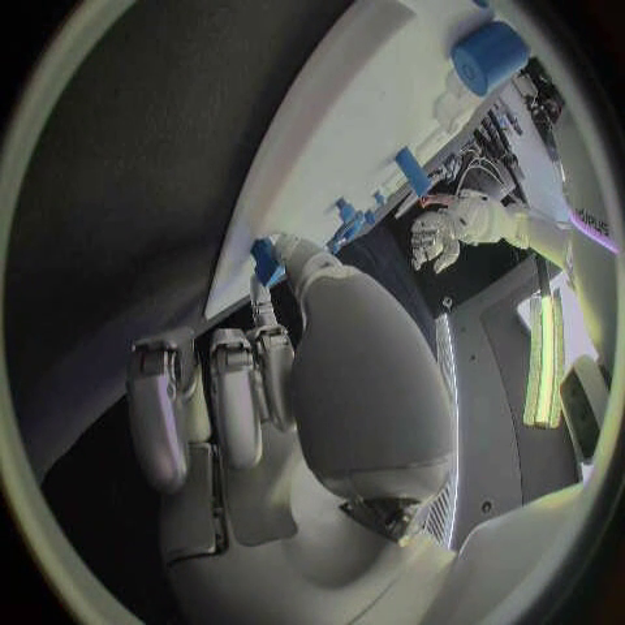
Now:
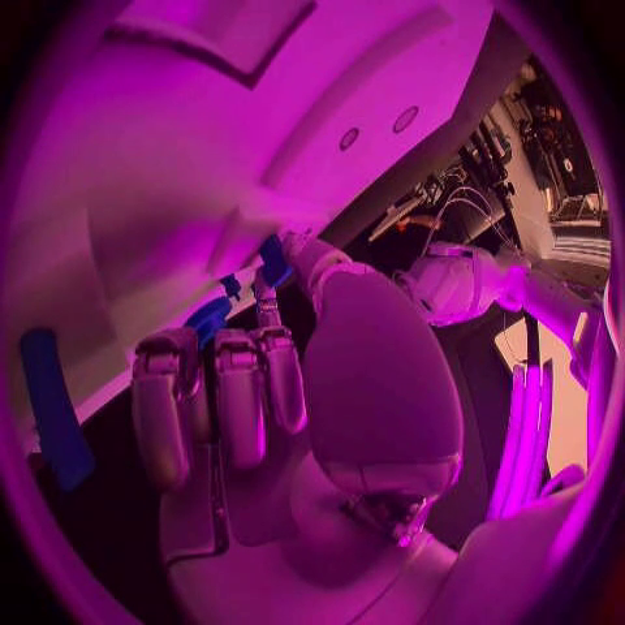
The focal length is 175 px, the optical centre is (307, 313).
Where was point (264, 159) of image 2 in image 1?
[421, 142]
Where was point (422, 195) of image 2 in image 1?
[442, 172]
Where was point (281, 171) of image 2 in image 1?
[423, 147]
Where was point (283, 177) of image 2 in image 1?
[423, 149]
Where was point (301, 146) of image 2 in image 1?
[430, 140]
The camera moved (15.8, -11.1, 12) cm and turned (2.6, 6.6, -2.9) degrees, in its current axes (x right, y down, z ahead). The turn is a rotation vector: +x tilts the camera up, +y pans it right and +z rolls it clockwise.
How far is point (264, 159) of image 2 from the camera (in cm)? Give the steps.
In image 1: (421, 142)
Lens distortion: too large to triangulate
Depth by eye ≈ 6.5 cm
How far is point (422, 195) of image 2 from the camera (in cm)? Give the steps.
In image 1: (442, 172)
Lens distortion: too large to triangulate
Depth by eye ≈ 111.3 cm
